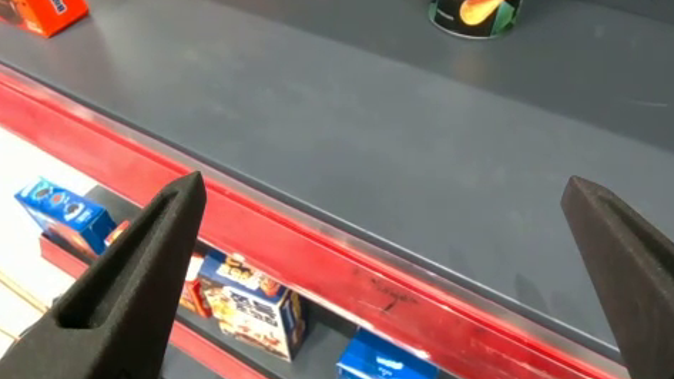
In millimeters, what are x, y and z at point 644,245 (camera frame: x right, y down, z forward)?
(64, 12, 95)

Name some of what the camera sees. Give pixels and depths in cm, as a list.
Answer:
- shelf [472,133]: 30.6 cm

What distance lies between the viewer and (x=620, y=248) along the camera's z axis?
0.311 feet

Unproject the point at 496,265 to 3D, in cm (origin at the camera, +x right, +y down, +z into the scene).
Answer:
(8.5, 4.1, 24.5)

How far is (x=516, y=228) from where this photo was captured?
0.853ft

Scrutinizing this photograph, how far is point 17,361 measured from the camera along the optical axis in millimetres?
70

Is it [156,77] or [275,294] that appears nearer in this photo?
[156,77]

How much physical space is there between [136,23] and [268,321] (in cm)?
32.7

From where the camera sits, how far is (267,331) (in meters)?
0.547

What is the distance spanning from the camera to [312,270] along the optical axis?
0.924ft

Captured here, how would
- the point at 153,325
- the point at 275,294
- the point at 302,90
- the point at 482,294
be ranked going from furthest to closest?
the point at 275,294
the point at 302,90
the point at 482,294
the point at 153,325

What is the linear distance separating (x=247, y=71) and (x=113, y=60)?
9.8 cm

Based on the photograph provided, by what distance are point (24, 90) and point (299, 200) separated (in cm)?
21.1

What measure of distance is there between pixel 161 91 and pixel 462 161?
205 millimetres

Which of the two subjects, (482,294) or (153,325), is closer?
(153,325)

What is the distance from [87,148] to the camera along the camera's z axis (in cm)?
32.1

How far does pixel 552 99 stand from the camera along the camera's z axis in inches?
12.96

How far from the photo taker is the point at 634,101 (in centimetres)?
33.2
